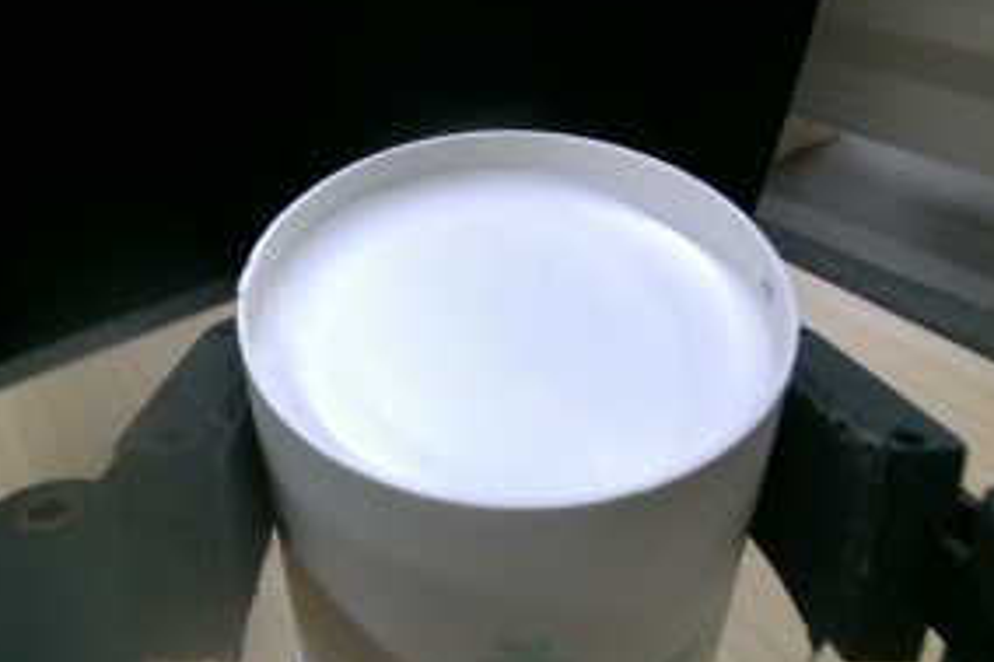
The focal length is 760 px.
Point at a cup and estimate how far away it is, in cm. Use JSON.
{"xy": [519, 316], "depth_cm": 8.2}
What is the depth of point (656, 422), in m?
0.073
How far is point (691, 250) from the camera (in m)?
0.088
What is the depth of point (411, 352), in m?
0.079
